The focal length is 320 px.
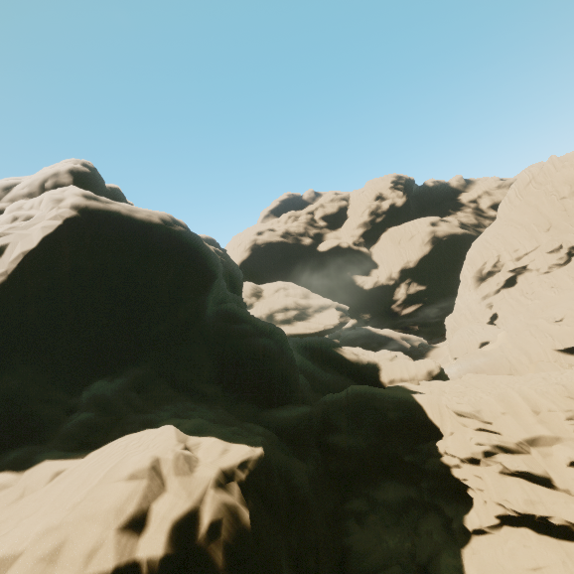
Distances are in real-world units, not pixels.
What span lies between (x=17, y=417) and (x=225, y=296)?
21.4m

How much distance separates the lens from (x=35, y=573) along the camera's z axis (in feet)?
21.8

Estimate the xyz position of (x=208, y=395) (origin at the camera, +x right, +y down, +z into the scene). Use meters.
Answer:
(-4.58, 6.38, 18.35)

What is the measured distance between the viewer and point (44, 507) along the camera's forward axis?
26.9 feet

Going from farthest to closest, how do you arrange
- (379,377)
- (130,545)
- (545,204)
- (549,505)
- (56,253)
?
(545,204), (379,377), (56,253), (549,505), (130,545)

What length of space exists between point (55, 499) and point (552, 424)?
57.9 ft

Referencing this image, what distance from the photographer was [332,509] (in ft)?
45.9

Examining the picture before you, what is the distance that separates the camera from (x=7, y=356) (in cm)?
1411

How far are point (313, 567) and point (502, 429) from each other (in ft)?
29.8

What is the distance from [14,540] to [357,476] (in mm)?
13827

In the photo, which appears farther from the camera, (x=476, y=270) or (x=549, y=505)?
(x=476, y=270)

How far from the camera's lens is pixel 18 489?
9.05m

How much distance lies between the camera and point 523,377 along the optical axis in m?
25.6

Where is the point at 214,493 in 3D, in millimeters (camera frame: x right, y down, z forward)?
(-1973, 5608, 8449)

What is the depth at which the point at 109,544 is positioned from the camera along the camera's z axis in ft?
23.0

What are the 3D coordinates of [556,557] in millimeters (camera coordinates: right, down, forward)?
(8131, 8174, 9148)

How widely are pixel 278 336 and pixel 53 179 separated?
2466 centimetres

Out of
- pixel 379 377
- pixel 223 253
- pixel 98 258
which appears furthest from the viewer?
pixel 223 253

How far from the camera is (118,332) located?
60.9ft

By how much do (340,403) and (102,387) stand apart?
14.1 meters

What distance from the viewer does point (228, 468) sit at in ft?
31.5

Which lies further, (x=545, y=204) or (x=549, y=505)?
(x=545, y=204)

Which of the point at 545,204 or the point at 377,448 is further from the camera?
the point at 545,204
